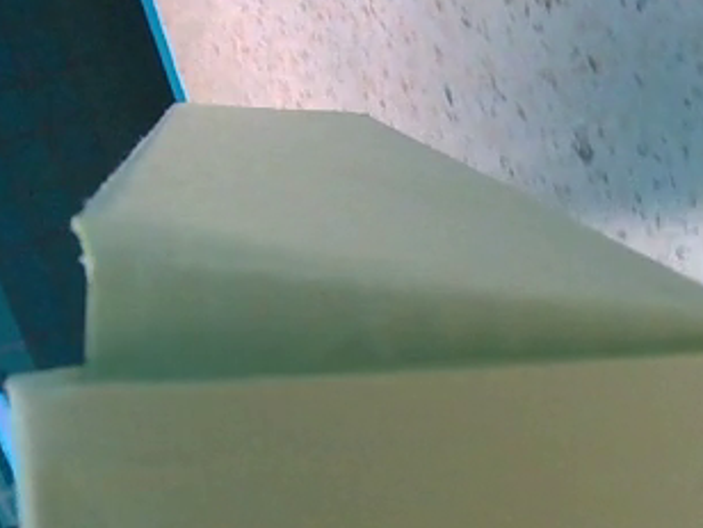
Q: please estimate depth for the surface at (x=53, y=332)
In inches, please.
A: About 27.7 inches.
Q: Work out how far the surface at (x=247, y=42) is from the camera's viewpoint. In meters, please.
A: 0.445 meters or so.
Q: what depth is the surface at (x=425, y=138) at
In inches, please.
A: Approximately 11.5 inches.
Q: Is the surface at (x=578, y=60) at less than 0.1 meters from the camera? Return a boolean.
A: False
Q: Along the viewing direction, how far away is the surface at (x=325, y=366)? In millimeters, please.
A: It's roughly 52 millimeters from the lens.
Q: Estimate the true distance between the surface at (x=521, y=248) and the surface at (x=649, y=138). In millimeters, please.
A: ~138 millimeters
